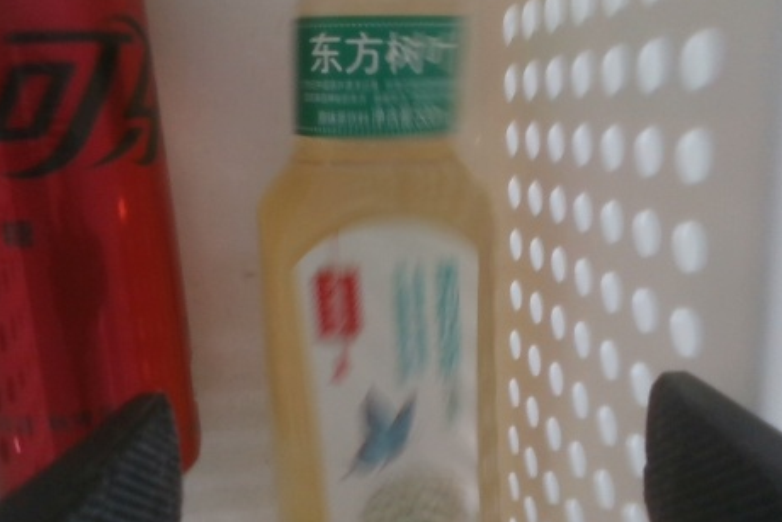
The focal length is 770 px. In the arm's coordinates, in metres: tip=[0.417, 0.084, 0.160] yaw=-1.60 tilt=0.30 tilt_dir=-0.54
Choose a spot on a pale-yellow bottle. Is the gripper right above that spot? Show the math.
Pale-yellow bottle: at (379, 281)
Spot straight below the gripper: (373, 359)
Gap right in the image ≈ 0.002 m
Gap up in the image ≈ 0.018 m
Image right, in the arm's axes = (cos(yaw), sin(yaw)) = (cos(-1.60), sin(-1.60)) = (-0.029, -1.000)
Image up, in the arm's axes = (-sin(yaw), cos(yaw)) = (1.000, -0.029)
Move = gap right × image right + gap up × image up = 0.002 × (-0.029, -1.000) + 0.018 × (1.000, -0.029) = (0.018, -0.003) m
Goal = tip + move = (0.417, 0.084) + (0.018, -0.003) = (0.435, 0.081) m
Length of the move = √(0.018² + (-0.003)²) = 0.018 m
Lined up (within 0.02 m)? 0.018 < 0.02, so yes
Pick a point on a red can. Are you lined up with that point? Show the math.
Red can: at (36, 196)
Spot straight below the gripper: (373, 359)
Gap right in the image ≈ -0.071 m
Gap up in the image ≈ 0.040 m
Image right, in the arm's axes = (cos(yaw), sin(yaw)) = (cos(-1.60), sin(-1.60)) = (-0.029, -1.000)
Image up, in the arm's axes = (-sin(yaw), cos(yaw)) = (1.000, -0.029)
Move = gap right × image right + gap up × image up = -0.071 × (-0.029, -1.000) + 0.040 × (1.000, -0.029) = (0.042, 0.070) m
Goal = tip + move = (0.417, 0.084) + (0.042, 0.070) = (0.459, 0.154) m
Length of the move = √(0.042² + 0.070²) = 0.082 m
Lined up (within 0.02 m)? 0.082 ≥ 0.02, so no
